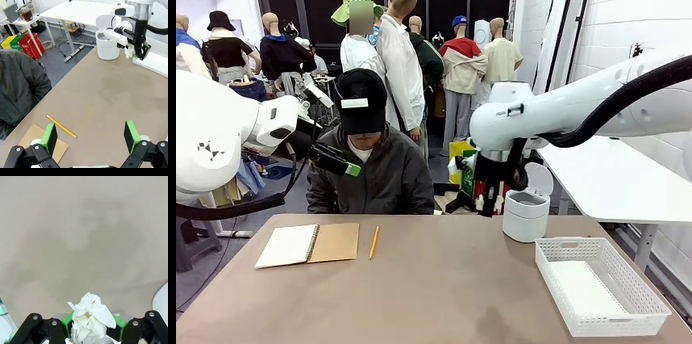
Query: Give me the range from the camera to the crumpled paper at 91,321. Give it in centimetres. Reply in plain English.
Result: From the lens, the crumpled paper at 91,321 is about 10.4 cm away.
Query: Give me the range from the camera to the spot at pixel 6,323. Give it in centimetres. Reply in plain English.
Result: The spot at pixel 6,323 appears at a camera distance of 51.0 cm.
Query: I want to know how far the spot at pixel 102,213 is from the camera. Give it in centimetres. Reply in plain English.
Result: The camera sees the spot at pixel 102,213 at a depth of 28.5 cm.
